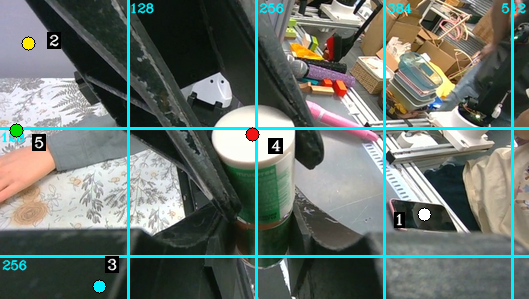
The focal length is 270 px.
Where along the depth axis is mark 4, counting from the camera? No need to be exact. about 77 millimeters
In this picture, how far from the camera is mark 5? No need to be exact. about 521 millimeters
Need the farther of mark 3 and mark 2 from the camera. mark 2
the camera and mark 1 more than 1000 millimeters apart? nope
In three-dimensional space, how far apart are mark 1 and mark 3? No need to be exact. about 704 millimeters
